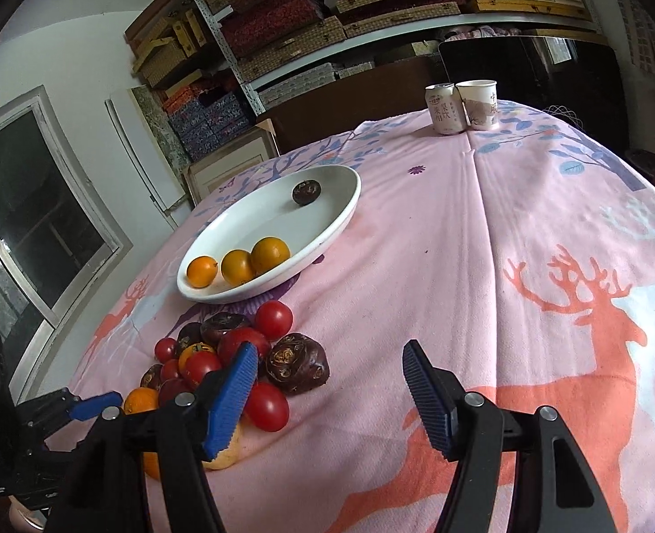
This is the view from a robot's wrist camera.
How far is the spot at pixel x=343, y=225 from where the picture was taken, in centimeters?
Around 25.2 centimeters.
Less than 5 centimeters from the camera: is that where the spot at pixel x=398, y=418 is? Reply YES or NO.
NO.
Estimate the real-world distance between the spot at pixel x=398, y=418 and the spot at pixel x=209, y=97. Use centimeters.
Around 181.5 centimeters.
